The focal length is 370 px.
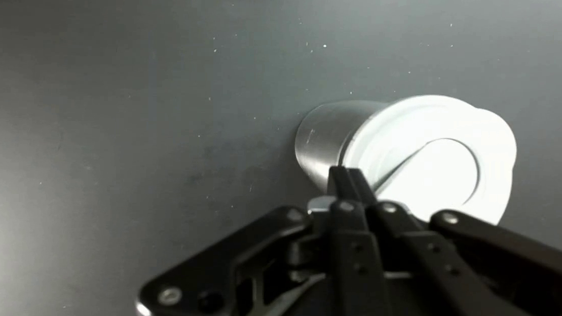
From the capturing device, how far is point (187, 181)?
423 mm

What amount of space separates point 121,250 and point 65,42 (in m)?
0.238

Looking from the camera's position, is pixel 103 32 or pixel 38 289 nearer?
pixel 103 32

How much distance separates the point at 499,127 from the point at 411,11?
274 mm

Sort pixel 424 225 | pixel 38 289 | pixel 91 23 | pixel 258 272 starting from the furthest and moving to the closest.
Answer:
pixel 38 289 → pixel 91 23 → pixel 424 225 → pixel 258 272

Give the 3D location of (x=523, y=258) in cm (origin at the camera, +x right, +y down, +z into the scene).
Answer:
(6.6, 2.7, 10.2)

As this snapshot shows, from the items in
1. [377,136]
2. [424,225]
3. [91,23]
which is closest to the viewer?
[424,225]

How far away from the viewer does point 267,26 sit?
1.336 feet

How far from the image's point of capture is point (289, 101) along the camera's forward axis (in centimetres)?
41.8

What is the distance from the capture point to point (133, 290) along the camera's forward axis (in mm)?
435

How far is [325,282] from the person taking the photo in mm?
97

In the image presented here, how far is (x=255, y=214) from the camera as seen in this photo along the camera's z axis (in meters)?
0.432

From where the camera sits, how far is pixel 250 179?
427 mm

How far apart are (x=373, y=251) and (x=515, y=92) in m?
0.429

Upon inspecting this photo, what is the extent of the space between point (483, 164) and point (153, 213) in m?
0.348

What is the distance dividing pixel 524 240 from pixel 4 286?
0.514 metres

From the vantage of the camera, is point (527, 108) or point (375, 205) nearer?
point (375, 205)

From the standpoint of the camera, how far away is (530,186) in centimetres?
44.7

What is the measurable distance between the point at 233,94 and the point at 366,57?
0.511 feet

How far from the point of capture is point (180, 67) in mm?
407

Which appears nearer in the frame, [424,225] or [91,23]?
[424,225]

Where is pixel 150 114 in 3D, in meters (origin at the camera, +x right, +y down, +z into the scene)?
(-0.145, -0.049, 0.412)

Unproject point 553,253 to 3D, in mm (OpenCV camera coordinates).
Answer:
(76, 27, 105)
